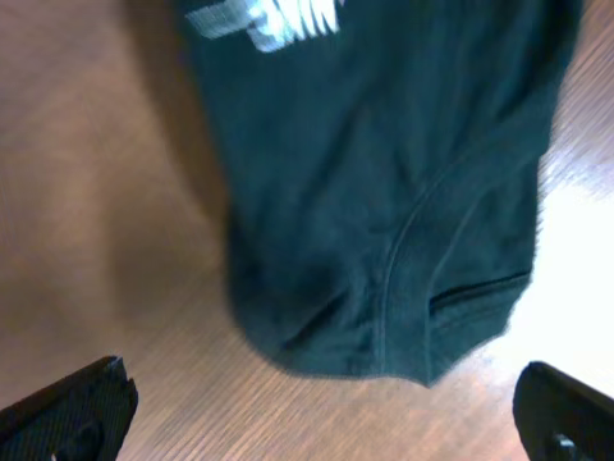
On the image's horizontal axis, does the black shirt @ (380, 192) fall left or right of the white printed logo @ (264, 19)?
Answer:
right
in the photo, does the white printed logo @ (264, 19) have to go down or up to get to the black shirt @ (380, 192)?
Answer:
down
